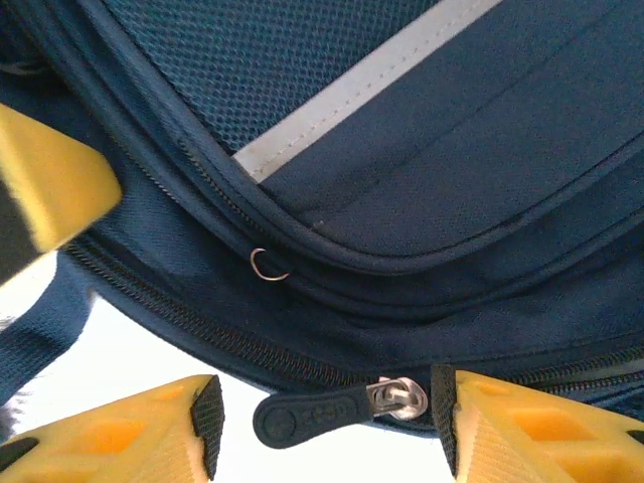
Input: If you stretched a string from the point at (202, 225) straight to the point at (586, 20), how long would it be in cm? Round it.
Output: 12 centimeters
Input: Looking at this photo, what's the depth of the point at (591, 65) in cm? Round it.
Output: 11 centimeters
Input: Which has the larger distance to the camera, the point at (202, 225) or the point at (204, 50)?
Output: The point at (202, 225)
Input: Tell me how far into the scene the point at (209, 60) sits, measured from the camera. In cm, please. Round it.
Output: 10 centimeters
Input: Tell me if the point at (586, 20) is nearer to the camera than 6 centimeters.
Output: No
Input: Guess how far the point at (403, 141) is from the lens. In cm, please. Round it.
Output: 11 centimeters
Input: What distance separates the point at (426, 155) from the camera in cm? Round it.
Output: 11 centimeters
